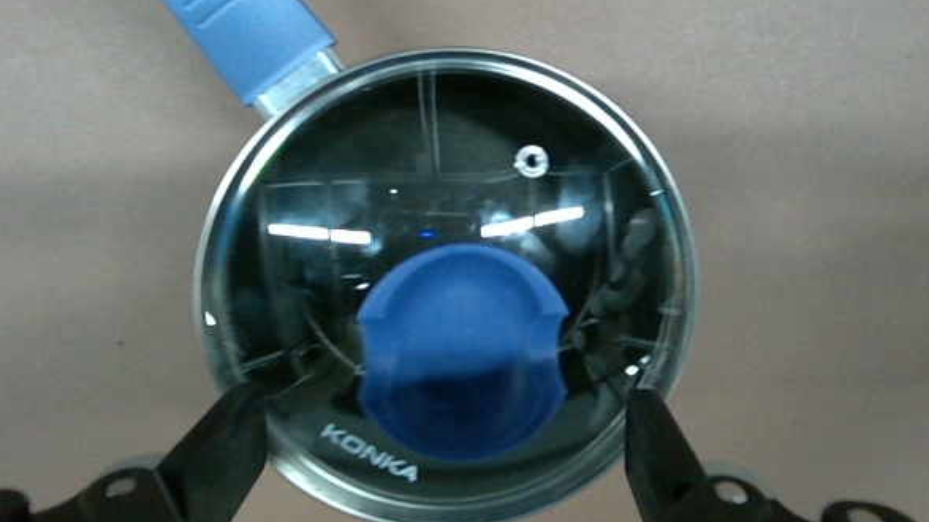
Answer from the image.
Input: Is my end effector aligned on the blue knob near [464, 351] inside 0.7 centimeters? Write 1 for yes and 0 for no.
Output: 0
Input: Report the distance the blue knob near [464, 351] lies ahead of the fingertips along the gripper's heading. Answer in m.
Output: 0.007 meters
